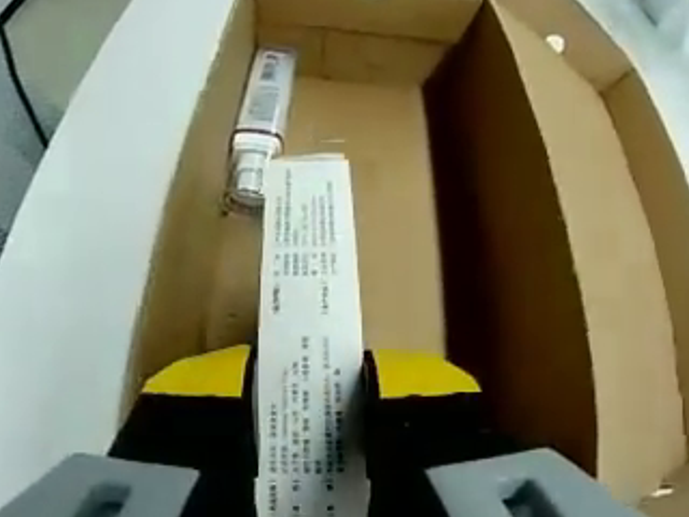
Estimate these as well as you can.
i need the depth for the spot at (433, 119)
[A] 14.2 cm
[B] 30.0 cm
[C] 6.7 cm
[B]
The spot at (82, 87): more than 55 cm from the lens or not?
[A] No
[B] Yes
[A]
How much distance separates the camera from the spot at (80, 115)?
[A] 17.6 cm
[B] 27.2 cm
[B]
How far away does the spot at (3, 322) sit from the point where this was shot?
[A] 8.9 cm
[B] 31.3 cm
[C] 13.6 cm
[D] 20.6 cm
[D]
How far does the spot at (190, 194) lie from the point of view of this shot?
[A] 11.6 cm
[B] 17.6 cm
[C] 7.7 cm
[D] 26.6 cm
[B]
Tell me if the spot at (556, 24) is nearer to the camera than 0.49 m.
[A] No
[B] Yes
[B]
